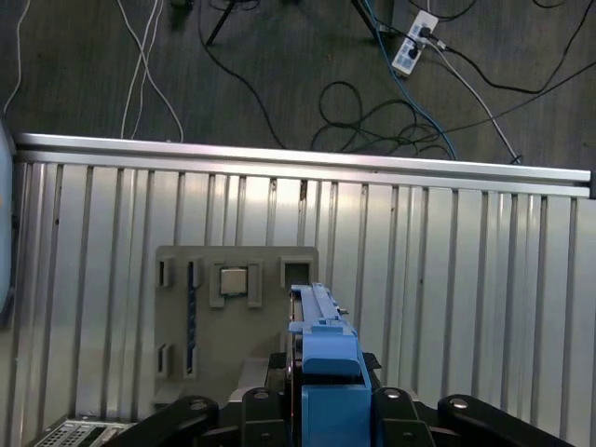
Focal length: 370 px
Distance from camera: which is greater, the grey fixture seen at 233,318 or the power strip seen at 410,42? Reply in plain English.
Out of the grey fixture seen at 233,318 and the power strip seen at 410,42, the one further from the camera is the power strip.
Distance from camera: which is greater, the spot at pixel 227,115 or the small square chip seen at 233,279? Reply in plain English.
Out of the spot at pixel 227,115 and the small square chip seen at 233,279, the one further from the camera is the spot at pixel 227,115.
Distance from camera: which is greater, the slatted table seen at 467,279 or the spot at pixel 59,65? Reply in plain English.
Out of the slatted table seen at 467,279 and the spot at pixel 59,65, the one further from the camera is the spot at pixel 59,65.
